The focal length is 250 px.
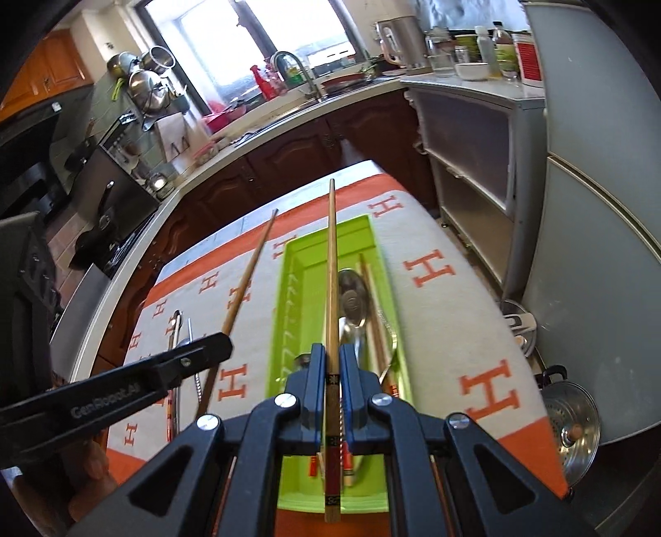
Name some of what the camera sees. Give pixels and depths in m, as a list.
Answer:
- decorated chopstick (331, 269): 0.160 m

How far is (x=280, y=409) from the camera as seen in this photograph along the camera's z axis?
7.4cm

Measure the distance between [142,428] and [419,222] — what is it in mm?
532

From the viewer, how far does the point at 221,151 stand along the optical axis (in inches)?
44.13

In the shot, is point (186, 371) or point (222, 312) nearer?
point (186, 371)

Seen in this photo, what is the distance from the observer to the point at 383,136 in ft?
2.99

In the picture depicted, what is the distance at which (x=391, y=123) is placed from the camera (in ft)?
2.85

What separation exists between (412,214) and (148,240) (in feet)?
2.70

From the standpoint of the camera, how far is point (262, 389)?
25.0cm

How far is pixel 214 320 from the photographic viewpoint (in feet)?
1.19

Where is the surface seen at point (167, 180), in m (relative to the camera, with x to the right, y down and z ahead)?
(-0.835, -0.531, 1.013)

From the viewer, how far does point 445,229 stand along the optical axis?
3.692 ft

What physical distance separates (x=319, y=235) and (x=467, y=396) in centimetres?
24.6

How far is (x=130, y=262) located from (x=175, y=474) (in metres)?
0.80

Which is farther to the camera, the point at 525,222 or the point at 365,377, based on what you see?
the point at 525,222

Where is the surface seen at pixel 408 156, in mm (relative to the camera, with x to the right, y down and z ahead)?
(342, -566, 979)

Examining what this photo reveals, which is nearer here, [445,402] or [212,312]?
[445,402]

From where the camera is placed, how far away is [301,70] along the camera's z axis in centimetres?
98.6
